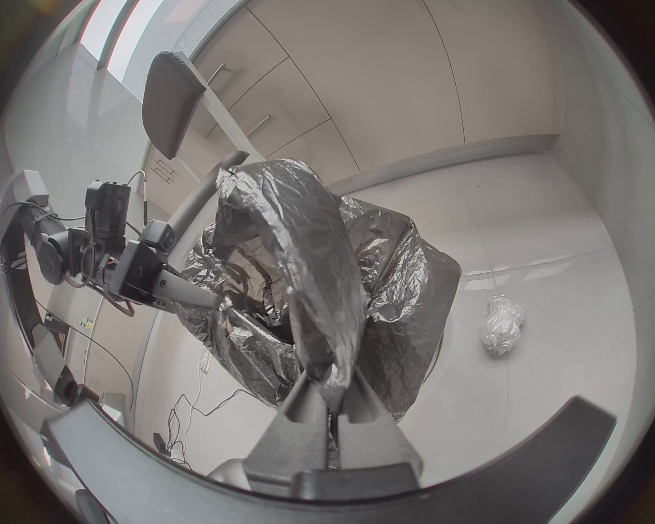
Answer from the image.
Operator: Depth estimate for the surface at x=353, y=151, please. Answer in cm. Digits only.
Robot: 54.1
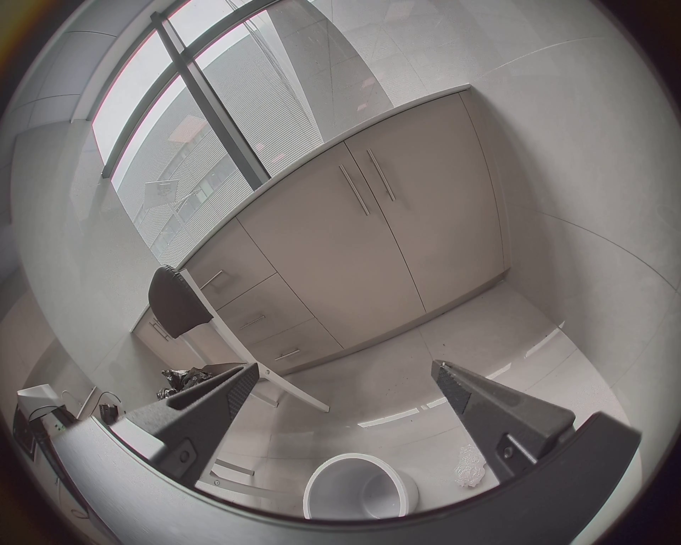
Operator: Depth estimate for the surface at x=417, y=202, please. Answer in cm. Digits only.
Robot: 48.5
